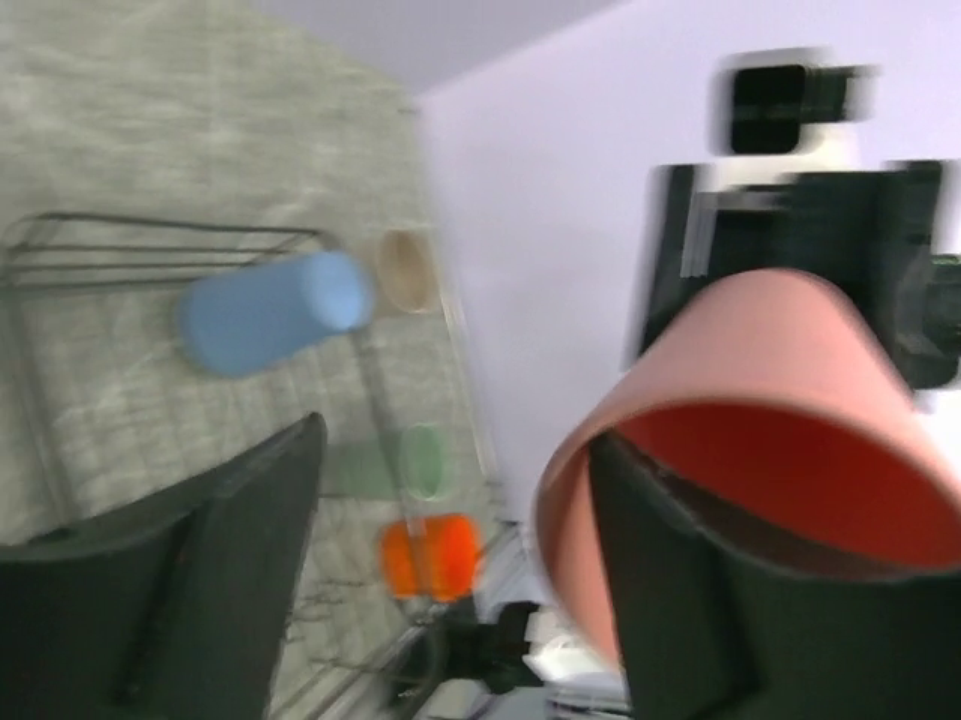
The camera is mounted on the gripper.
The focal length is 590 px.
Query: is the blue cup left of the jaws
Reply YES or NO.
Result: YES.
Query: The blue cup is how far from the camera? In centimetres, please. Round it. Just the number.
Result: 43
